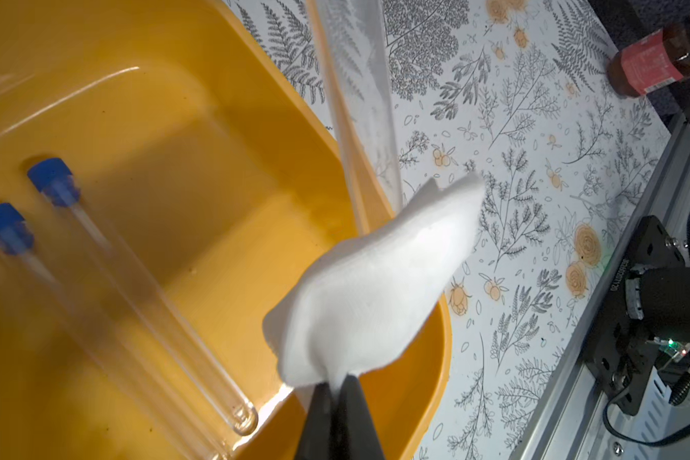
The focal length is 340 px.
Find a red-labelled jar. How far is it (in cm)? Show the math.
Pixel: (685, 47)
Endpoints: (653, 33), (676, 80)
Apparent size = √((676 - 653)² + (80 - 33)²) = 52 px
True size ≈ 5.5 cm
Distance = focal length × true size / apparent size = 340 × 5.5 / 52 = 36.0 cm
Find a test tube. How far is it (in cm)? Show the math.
Pixel: (51, 176)
Endpoints: (40, 162), (251, 433)
Apparent size = √((251 - 40)² + (433 - 162)²) = 343 px
True size ≈ 16.4 cm
Distance = focal length × true size / apparent size = 340 × 16.4 / 343 = 16.3 cm
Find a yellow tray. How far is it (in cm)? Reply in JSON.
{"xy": [85, 57], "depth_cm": 17.5}
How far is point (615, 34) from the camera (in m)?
0.475
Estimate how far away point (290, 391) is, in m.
0.196
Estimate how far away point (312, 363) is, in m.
0.091
